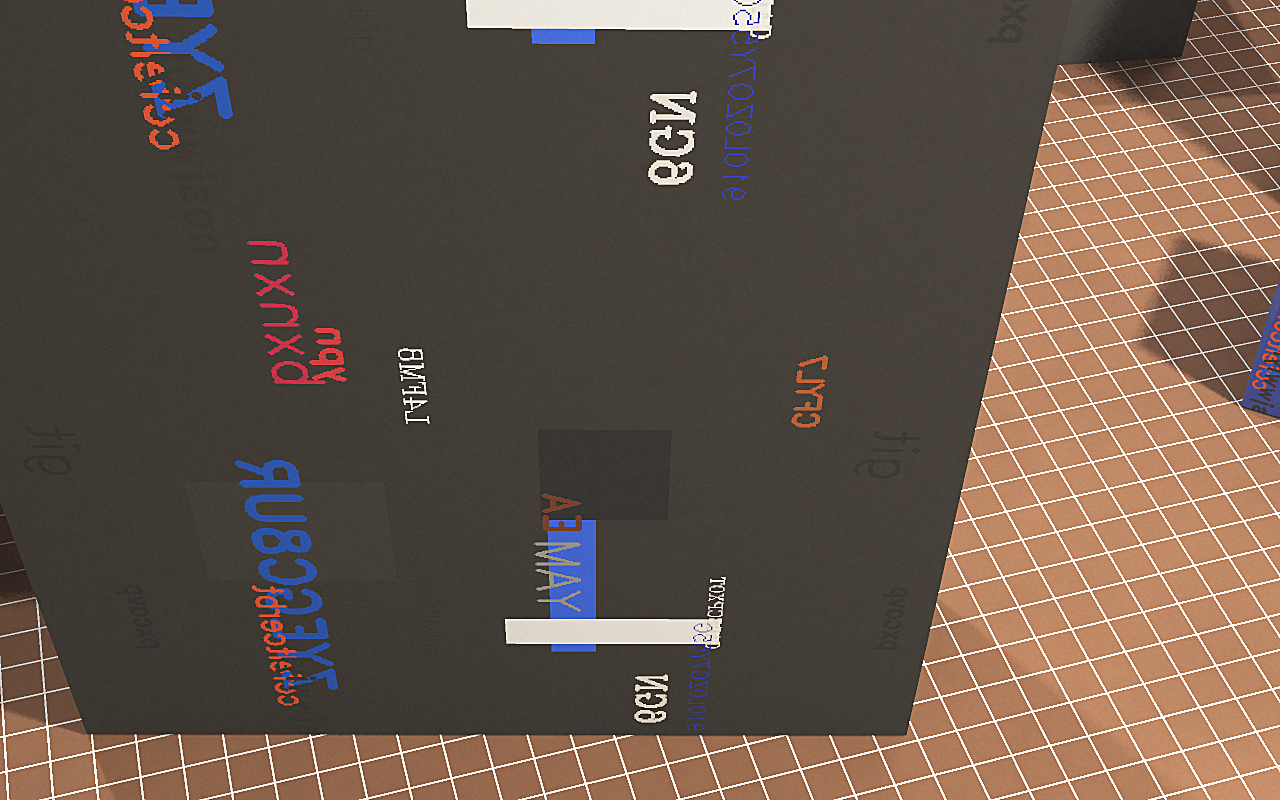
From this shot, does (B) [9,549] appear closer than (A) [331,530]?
No

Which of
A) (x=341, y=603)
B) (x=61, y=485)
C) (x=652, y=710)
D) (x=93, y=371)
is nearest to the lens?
(x=93, y=371)

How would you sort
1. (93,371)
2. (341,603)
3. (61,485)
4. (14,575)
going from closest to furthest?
(93,371)
(61,485)
(341,603)
(14,575)

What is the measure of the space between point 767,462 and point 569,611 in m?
0.069

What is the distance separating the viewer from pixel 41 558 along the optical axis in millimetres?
411

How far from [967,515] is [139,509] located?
0.237 m

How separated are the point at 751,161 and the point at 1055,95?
35.7cm

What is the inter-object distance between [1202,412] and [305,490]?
0.288m

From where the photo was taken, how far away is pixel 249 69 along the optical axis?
31.3 centimetres

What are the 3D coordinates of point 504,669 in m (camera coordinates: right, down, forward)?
(-0.033, 0.066, 0.445)

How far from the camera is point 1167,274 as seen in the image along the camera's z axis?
1.937ft

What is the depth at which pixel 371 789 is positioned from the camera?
455 mm

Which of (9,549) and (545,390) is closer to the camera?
(545,390)

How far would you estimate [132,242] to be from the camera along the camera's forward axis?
0.342 metres

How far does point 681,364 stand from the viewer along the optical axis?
14.45 inches

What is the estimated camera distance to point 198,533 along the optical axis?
405 mm

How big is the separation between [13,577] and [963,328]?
0.922 feet

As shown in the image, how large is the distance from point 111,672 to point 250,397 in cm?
10.9

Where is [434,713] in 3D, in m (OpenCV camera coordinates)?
(-0.052, 0.079, 0.458)

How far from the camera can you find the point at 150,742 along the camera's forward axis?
46.3 cm

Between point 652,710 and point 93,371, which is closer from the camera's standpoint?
point 93,371

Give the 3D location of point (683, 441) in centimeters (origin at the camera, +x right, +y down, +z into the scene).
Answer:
(0.9, 0.9, 38.4)

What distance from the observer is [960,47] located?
1.020 feet
